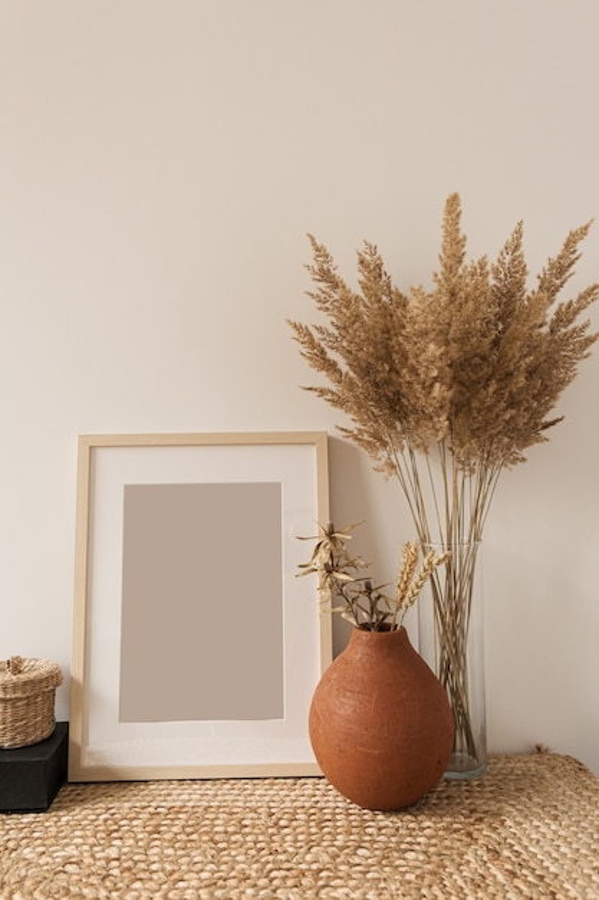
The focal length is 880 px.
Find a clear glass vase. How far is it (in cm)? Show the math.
Position in the image: (458, 650)
Endpoints: (450, 544), (467, 777)
Size in pixels = sqrt((467 - 450)^2 + (777 - 544)^2) = 234 px
Actual size: about 28.8 cm
Distance = focal length * actual size / size in pixels = 880 * 28.8 / 234 = 108.3 cm
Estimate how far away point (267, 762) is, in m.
1.103
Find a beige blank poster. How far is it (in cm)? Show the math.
Position in the image: (203, 601)
Endpoints: (197, 719), (209, 483)
Size in pixels = sqrt((209 - 197)^2 + (719 - 483)^2) = 236 px
Actual size: about 30.2 cm
Distance = focal length * actual size / size in pixels = 880 * 30.2 / 236 = 112.6 cm
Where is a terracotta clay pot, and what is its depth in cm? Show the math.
Position in the image: (381, 722)
Endpoints: (372, 631), (389, 810)
Size in pixels = sqrt((389 - 372)^2 + (810 - 631)^2) = 180 px
Actual size: about 20.0 cm
Distance = focal length * actual size / size in pixels = 880 * 20.0 / 180 = 97.8 cm
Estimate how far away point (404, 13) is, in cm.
121.7
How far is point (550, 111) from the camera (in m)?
1.217
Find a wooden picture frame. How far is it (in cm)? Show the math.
Position in the image: (196, 604)
Endpoints: (181, 777), (213, 434)
Size in pixels = sqrt((213 - 181)^2 + (777 - 434)^2) = 344 px
Actual size: about 43.9 cm
Distance = focal length * actual size / size in pixels = 880 * 43.9 / 344 = 112.3 cm
